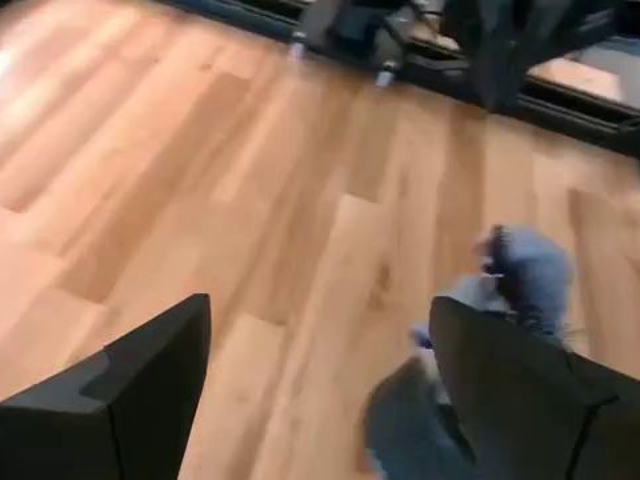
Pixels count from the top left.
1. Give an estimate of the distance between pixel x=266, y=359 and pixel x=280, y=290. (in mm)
Best guess: 55 mm.
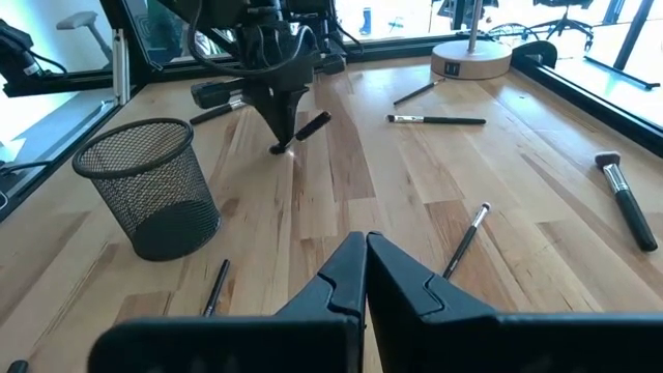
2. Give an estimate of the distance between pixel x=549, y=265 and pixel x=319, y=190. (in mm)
Best guess: 221 mm.
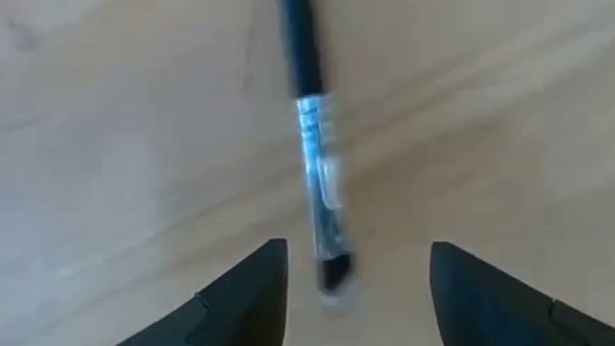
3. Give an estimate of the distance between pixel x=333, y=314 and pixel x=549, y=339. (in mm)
Best guess: 64 mm.
